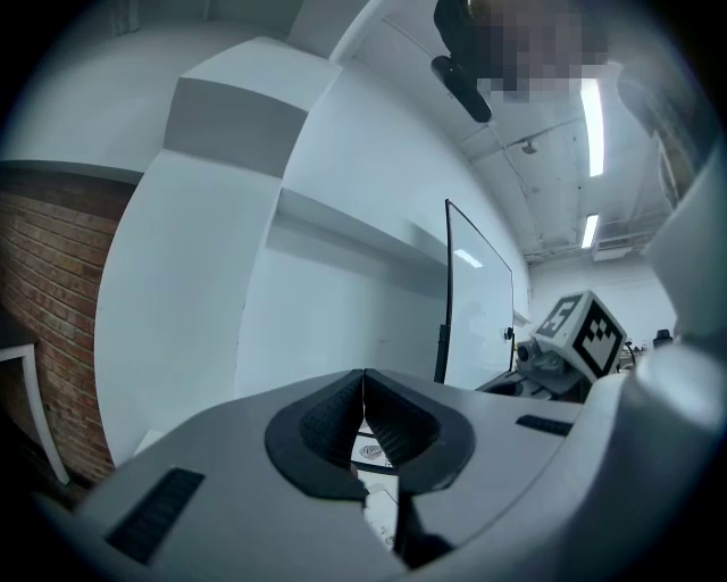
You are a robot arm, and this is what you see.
Operator: What's the depth to the surface at (431, 287)? A rough figure will do.
Robot: 1026 millimeters
Operator: Which object, the surface at (486, 196) or the surface at (345, 169), has more distance to the camera?
Robot: the surface at (486, 196)
Operator: The surface at (390, 268) or the surface at (423, 138), which one's closer?
Robot: the surface at (390, 268)
Operator: Is the surface at (475, 308) in front of the surface at (298, 366), as seen from the camera? (Y/N)
Robot: N
Operator: how far apart the surface at (298, 366) and the surface at (431, 287)
A rough figure will do.
Robot: 855 millimeters
